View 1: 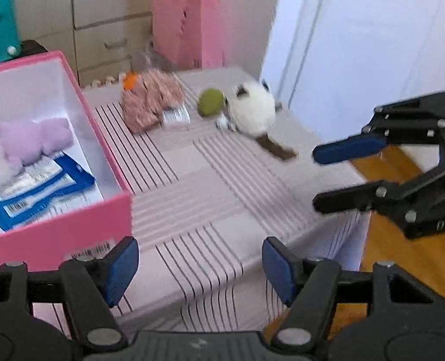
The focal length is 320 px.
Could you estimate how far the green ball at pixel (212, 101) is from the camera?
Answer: The green ball at pixel (212, 101) sits 50.8cm from the camera.
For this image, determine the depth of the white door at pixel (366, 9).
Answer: From the lens, the white door at pixel (366, 9) is about 85.9cm away.
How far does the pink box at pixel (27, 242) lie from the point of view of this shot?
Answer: Relative to the camera, the pink box at pixel (27, 242) sits at a depth of 21.4cm.
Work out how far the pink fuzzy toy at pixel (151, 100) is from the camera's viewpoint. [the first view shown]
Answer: In camera coordinates, the pink fuzzy toy at pixel (151, 100) has a depth of 45.4cm.
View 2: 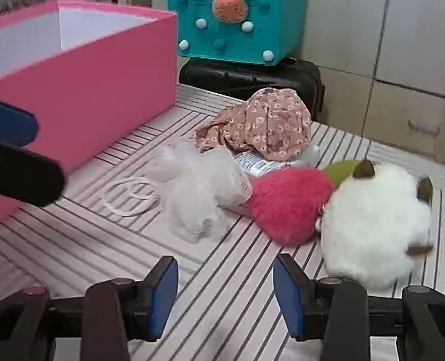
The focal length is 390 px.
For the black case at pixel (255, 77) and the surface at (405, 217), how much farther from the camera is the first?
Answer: Seen from the camera, the black case at pixel (255, 77) lies further off than the surface at (405, 217) by about 72.3cm.
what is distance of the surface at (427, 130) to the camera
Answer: The surface at (427, 130) has a depth from the camera of 105.8cm.
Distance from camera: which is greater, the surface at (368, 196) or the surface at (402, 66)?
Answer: Of the pair the surface at (368, 196) and the surface at (402, 66), the one farther out is the surface at (402, 66).
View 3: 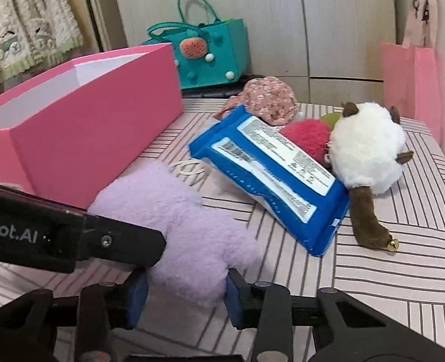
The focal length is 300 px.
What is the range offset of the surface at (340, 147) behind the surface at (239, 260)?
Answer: The surface at (340, 147) is farther from the camera than the surface at (239, 260) by 10.8cm.
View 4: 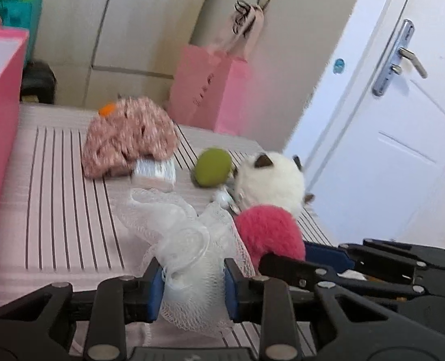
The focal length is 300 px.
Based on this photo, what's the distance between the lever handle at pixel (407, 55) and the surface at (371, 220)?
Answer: Between the lever handle at pixel (407, 55) and the surface at (371, 220), the distance is 67.3cm.
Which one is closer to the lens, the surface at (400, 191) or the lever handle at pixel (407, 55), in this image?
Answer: Of the surface at (400, 191) and the lever handle at pixel (407, 55), the camera is closer to the lever handle at pixel (407, 55).
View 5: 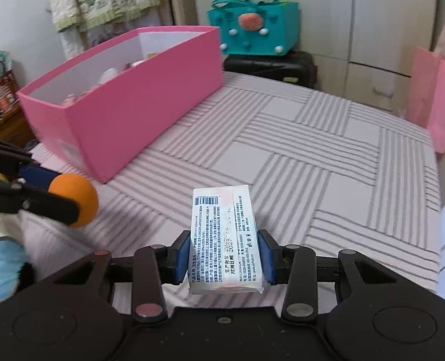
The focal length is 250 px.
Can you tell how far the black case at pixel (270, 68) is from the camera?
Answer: The distance from the camera to the black case at pixel (270, 68) comes out to 87.2cm.
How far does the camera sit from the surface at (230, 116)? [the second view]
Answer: Looking through the camera, the surface at (230, 116) is about 35.5cm away.
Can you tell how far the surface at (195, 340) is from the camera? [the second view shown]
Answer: Measured from the camera, the surface at (195, 340) is 21.6cm away.
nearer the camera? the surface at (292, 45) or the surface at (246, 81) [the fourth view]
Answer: Comparing the surface at (292, 45) and the surface at (246, 81), the smaller distance from the camera belongs to the surface at (292, 45).
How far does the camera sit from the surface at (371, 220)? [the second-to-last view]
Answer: From where the picture was taken, the surface at (371, 220) is about 107.5cm away.
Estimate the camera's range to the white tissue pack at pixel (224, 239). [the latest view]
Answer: Along the camera's viewing axis, the white tissue pack at pixel (224, 239) is 14.0cm out.
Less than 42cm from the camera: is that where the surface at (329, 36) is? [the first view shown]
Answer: No
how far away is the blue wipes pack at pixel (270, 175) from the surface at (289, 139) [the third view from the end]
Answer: The real-world distance between the surface at (289, 139) and the blue wipes pack at pixel (270, 175) is approximately 5.8cm.
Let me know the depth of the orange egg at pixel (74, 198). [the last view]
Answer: From where the picture was taken, the orange egg at pixel (74, 198) is about 16.0cm away.
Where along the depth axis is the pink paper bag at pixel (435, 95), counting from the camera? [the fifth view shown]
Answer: Seen from the camera, the pink paper bag at pixel (435, 95) lies at a depth of 46.0cm.
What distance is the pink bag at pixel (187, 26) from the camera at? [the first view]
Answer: The range from the camera to the pink bag at pixel (187, 26) is 91.7cm.
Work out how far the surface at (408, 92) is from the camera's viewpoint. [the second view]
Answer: The distance from the camera to the surface at (408, 92) is 102.6cm.
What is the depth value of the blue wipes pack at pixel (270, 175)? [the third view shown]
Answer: The blue wipes pack at pixel (270, 175) lies at roughly 23.3cm from the camera.
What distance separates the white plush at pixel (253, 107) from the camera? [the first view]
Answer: The scene depth at the white plush at pixel (253, 107) is 46.9cm.
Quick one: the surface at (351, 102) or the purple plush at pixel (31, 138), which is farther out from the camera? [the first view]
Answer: Of the two, the purple plush at pixel (31, 138) and the surface at (351, 102), the farther is the surface at (351, 102).
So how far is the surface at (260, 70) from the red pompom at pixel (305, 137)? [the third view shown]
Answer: The estimated distance from the red pompom at pixel (305, 137) to the surface at (260, 70) is 90.6cm.
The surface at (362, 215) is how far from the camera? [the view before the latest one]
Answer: The estimated depth of the surface at (362, 215) from the camera is 101.7cm.
